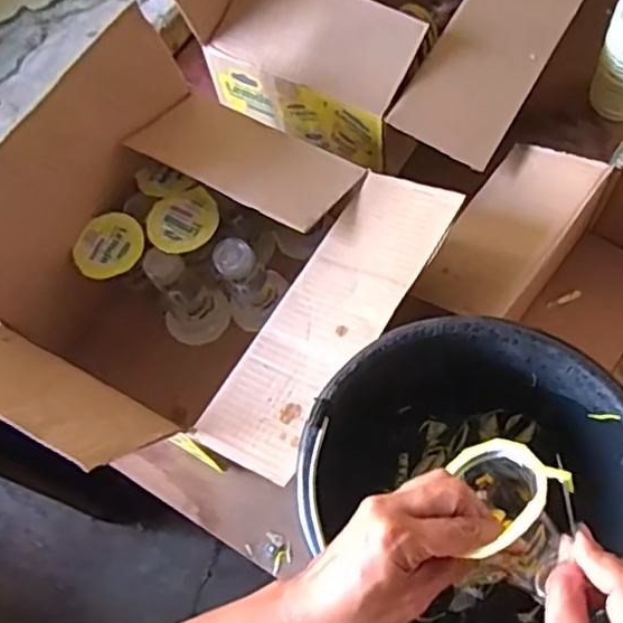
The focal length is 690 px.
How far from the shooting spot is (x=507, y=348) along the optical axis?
56.1 cm

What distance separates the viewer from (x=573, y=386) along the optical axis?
1.797ft

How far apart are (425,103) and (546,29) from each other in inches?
6.84

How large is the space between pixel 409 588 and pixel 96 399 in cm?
37.8

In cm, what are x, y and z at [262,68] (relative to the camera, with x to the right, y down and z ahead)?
(-5.0, -26.9, 83.1)

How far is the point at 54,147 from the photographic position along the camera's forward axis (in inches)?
28.09

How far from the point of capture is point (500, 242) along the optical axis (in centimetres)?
71.4

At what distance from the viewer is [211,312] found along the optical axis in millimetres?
822

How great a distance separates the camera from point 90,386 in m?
0.661

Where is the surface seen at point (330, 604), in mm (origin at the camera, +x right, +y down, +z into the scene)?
(11, 162, 367)

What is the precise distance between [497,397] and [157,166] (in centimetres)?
44.6

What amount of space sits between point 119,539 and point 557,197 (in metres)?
1.092

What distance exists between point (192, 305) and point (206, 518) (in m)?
0.232

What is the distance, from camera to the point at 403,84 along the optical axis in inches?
31.43

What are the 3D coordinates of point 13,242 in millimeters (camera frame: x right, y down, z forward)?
(-284, -61, 719)

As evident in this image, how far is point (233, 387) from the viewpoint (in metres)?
0.646

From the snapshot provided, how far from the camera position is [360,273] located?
66.6cm

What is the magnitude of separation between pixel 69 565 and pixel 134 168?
0.966 meters
